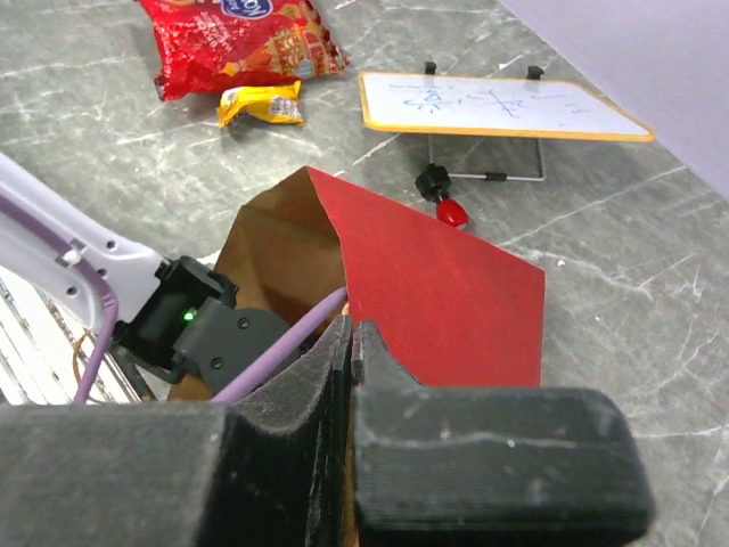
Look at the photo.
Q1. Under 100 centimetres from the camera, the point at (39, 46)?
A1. yes

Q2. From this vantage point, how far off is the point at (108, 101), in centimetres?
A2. 56.4 centimetres

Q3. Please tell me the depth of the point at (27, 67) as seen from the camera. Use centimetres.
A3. 57.1 centimetres

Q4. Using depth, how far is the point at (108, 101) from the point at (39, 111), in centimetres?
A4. 8.2 centimetres

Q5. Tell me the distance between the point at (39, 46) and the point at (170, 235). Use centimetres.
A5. 33.9 centimetres

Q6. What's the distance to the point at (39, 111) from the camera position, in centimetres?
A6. 55.1 centimetres

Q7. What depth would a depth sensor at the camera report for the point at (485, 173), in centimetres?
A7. 57.0 centimetres

